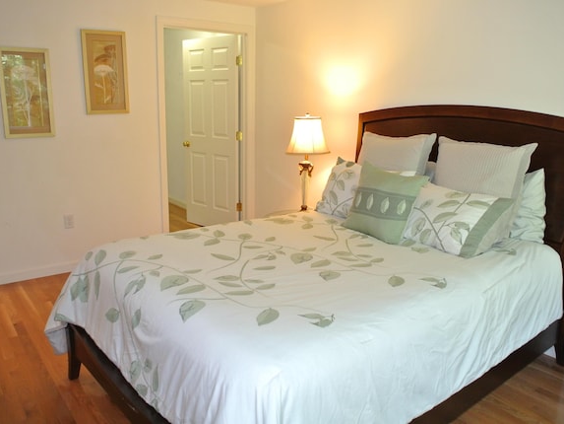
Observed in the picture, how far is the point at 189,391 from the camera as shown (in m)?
1.52

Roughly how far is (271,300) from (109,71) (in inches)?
115

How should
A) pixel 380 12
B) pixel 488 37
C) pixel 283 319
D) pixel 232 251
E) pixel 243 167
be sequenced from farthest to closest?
pixel 243 167
pixel 380 12
pixel 488 37
pixel 232 251
pixel 283 319

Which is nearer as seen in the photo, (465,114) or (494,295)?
(494,295)

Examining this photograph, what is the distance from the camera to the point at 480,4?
284cm

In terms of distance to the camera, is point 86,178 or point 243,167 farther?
point 243,167

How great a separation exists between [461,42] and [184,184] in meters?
4.09

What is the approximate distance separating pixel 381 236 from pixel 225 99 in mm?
2798

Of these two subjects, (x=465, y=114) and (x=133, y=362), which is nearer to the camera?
(x=133, y=362)

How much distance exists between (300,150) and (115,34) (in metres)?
1.77

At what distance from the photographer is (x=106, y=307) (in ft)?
6.83

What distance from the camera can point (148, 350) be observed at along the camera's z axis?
176cm

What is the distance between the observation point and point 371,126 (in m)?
3.55

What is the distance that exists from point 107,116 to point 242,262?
239cm

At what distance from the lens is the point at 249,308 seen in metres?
1.72

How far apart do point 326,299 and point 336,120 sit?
2402mm

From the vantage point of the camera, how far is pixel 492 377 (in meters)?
2.20

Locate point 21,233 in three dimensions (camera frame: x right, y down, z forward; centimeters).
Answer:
(-202, 16, 374)

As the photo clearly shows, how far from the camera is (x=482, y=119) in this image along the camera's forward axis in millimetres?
2859

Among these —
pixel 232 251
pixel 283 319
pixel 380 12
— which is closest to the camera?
pixel 283 319

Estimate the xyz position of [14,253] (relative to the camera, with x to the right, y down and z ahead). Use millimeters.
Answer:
(-2071, 324, 3740)

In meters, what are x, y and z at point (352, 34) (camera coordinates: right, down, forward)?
(0.54, -1.36, 3.67)

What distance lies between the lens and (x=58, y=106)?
374 centimetres
